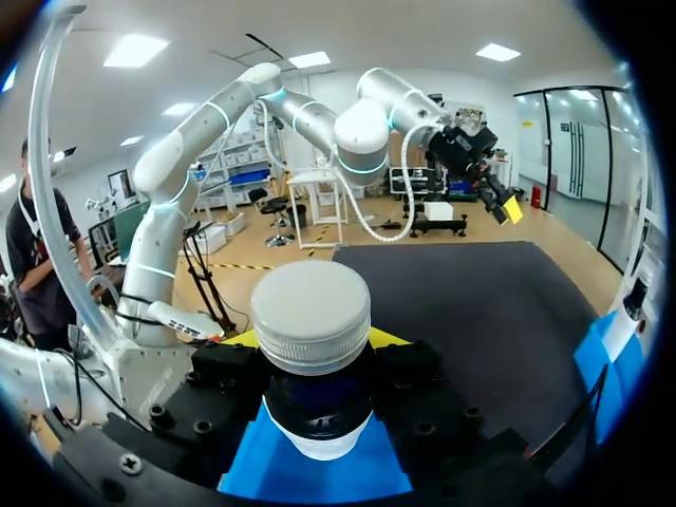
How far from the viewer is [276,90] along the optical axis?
50.4cm

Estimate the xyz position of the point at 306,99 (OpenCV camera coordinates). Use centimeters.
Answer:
(-4.7, -36.8, 46.9)

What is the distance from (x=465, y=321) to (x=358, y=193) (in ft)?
12.337

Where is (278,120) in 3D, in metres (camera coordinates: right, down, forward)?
(-0.859, -2.296, 3.537)

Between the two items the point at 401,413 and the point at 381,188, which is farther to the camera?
the point at 381,188

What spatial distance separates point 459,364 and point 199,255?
132.8cm

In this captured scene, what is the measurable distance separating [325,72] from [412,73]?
160.4 cm

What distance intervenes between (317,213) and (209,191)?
1.529 metres

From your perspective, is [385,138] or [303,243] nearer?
[385,138]

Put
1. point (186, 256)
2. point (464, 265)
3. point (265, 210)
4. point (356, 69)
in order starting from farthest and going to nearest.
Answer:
point (356, 69), point (265, 210), point (186, 256), point (464, 265)

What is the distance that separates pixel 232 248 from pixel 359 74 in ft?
11.978

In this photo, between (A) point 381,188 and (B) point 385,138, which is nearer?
(B) point 385,138

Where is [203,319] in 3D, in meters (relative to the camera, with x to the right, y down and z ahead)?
(-0.238, 0.140, 0.372)

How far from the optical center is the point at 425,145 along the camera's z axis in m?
0.330

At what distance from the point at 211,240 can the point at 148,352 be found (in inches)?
98.40

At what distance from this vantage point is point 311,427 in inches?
3.04

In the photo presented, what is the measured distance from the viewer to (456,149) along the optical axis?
0.940 feet

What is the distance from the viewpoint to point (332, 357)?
69mm

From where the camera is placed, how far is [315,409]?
3.05 inches

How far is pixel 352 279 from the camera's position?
85mm

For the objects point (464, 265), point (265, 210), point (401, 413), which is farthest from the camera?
point (265, 210)

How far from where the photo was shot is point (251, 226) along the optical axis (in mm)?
3206

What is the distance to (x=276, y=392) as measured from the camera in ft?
0.276
